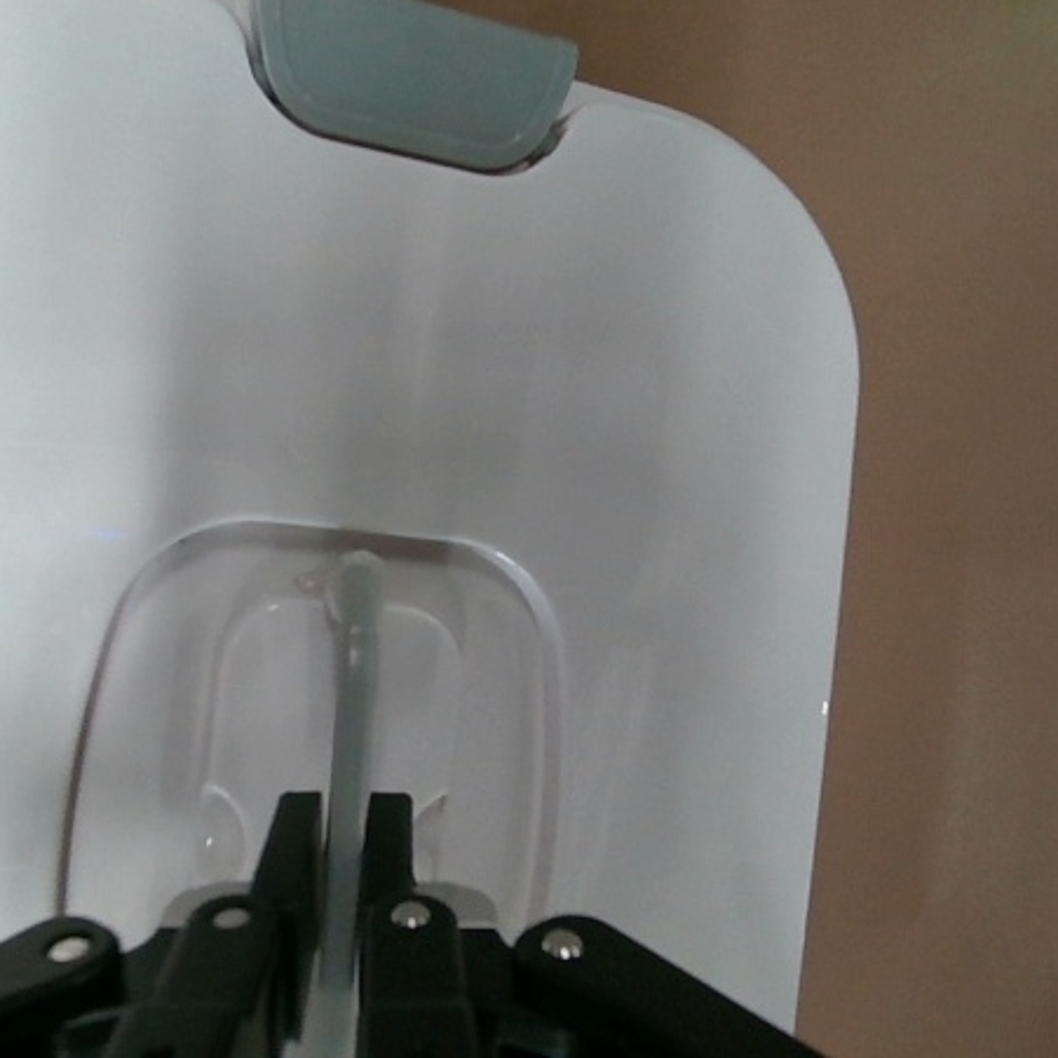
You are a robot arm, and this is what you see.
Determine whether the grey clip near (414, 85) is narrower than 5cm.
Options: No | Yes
Yes
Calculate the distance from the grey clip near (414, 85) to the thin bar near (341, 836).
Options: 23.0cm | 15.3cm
15.3cm
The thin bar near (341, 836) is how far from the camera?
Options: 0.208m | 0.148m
0.148m
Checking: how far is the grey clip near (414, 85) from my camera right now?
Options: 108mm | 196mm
196mm
